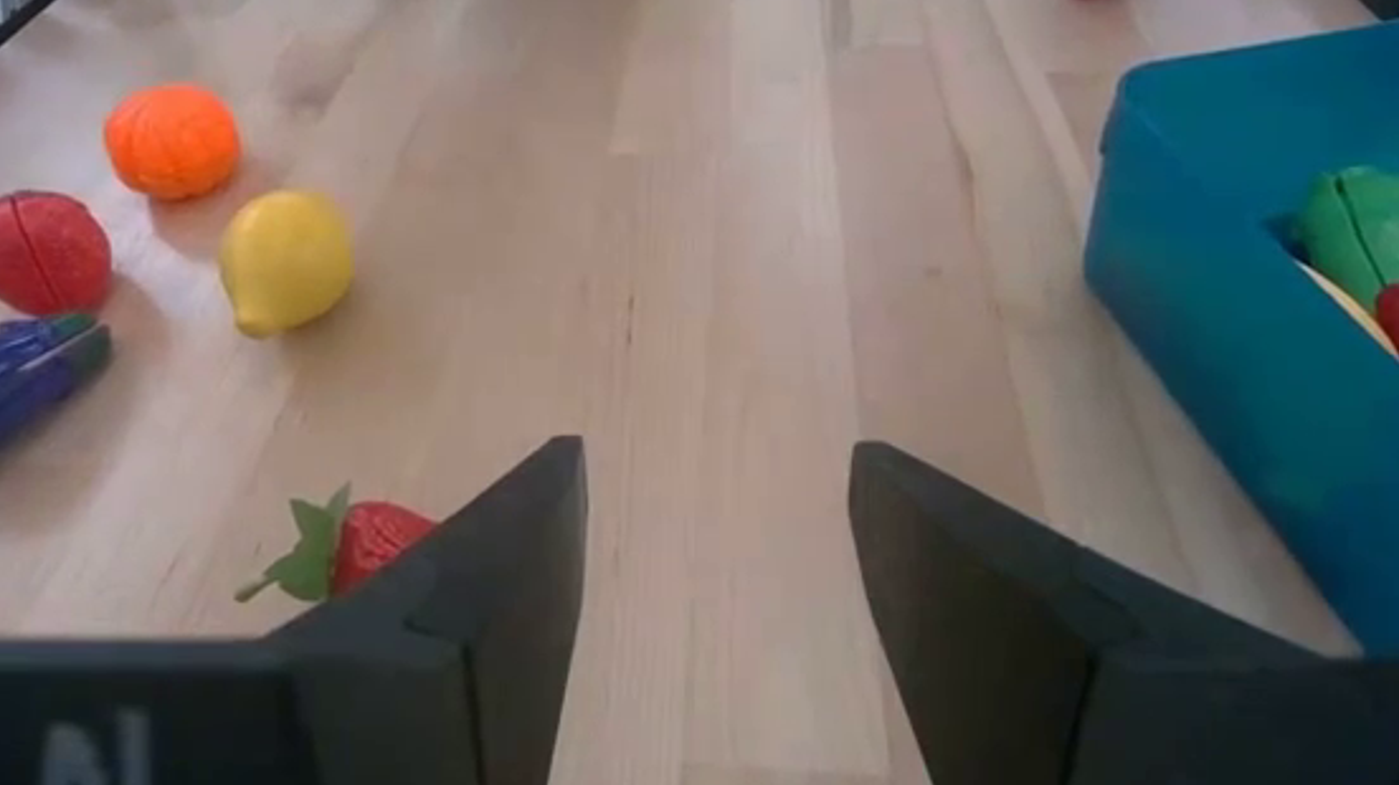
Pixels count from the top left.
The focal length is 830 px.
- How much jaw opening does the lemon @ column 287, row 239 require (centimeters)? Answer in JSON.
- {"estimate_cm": 4.4}
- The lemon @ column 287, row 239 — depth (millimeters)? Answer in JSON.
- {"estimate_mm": 277}
